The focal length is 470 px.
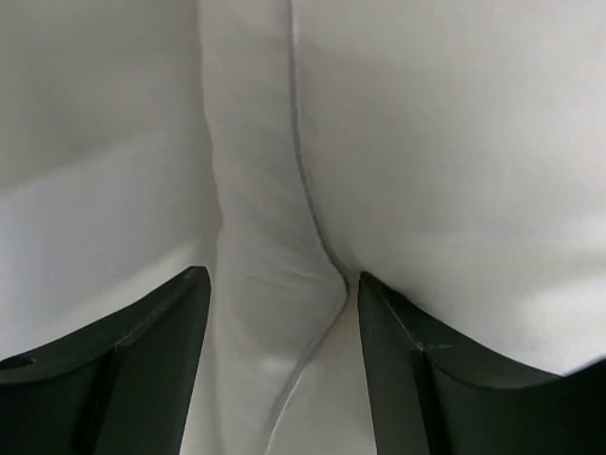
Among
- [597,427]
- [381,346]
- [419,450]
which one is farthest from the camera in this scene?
[381,346]

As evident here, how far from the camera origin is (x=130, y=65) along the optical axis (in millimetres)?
146

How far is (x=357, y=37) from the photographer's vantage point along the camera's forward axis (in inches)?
4.72

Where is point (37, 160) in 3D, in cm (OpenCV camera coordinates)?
(-8.2, -2.1, 14.4)

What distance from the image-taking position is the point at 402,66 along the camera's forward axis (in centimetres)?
11.8

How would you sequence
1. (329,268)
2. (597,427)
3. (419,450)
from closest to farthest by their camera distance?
(597,427) → (419,450) → (329,268)

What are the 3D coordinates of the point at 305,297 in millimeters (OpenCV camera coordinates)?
(1, 23, 153)

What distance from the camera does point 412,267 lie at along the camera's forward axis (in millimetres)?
136

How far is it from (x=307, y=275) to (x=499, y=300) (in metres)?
0.057

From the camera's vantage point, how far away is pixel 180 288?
122mm

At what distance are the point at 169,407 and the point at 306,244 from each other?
0.063 m

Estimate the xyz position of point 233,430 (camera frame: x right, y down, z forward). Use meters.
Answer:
(-0.028, 0.080, 0.186)

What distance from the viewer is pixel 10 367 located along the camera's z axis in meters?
0.070

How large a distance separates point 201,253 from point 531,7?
0.393 feet

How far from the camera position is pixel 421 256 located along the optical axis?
0.440 ft

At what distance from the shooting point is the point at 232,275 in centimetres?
16.1

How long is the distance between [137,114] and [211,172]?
1.16 inches

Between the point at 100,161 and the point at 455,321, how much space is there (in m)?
0.120

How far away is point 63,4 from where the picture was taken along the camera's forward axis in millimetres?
134

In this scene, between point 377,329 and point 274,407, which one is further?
point 274,407

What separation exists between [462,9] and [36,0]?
0.115 meters

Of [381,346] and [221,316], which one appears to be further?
[221,316]

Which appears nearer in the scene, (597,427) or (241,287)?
(597,427)
